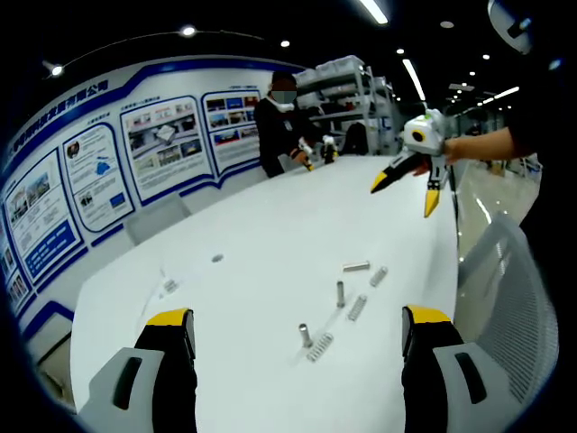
**What's the z-distance of the spot at pixel (407, 279) from the camera in cm?**
33.1 cm

**Which is farther from the spot the photo was taken from, the spot at pixel (349, 291) or the spot at pixel (373, 146)?**
the spot at pixel (373, 146)

**hey which is further back, the spot at pixel (288, 64) or the spot at pixel (166, 95)**
the spot at pixel (288, 64)

**Next, the distance between the spot at pixel (166, 95) and the spot at pixel (288, 64). In cm, please.**
226.4 cm

**How far from the camera would you say the spot at pixel (213, 336) is in cm?**
29.0 cm

**Tell me the distance between the camera and the spot at pixel (409, 148). In cm, please.**
30.9 cm

**What's the straight distance from the spot at pixel (373, 146) over to the spot at pixel (213, 336) in cm?**
242.3 cm

